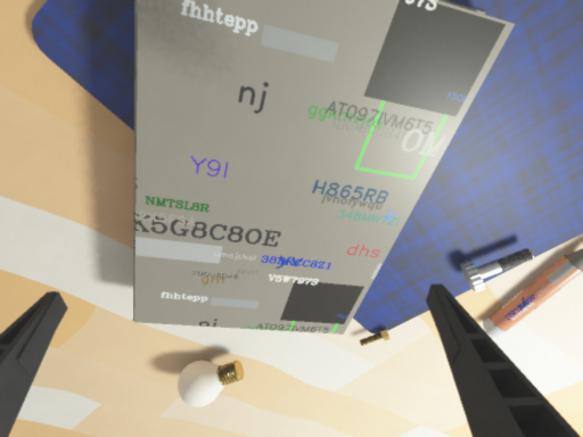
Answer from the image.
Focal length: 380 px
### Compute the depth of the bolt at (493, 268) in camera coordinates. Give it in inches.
8.9

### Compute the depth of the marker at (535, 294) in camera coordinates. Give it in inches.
10.0

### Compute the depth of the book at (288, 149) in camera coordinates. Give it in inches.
5.9

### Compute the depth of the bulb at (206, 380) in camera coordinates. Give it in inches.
10.1

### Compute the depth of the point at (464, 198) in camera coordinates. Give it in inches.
8.1

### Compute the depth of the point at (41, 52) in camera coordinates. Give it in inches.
5.6

